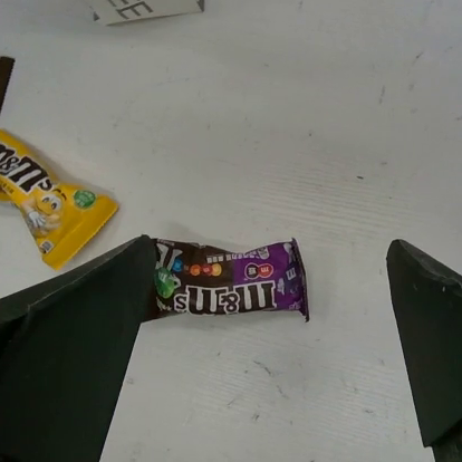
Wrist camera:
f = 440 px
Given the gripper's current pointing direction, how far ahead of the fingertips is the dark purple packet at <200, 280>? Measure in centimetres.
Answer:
About 6.9 centimetres.
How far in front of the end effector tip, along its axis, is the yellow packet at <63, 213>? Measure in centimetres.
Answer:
About 11.3 centimetres.
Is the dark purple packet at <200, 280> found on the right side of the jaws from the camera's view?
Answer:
Nope.
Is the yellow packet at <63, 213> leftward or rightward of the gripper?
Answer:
Left.
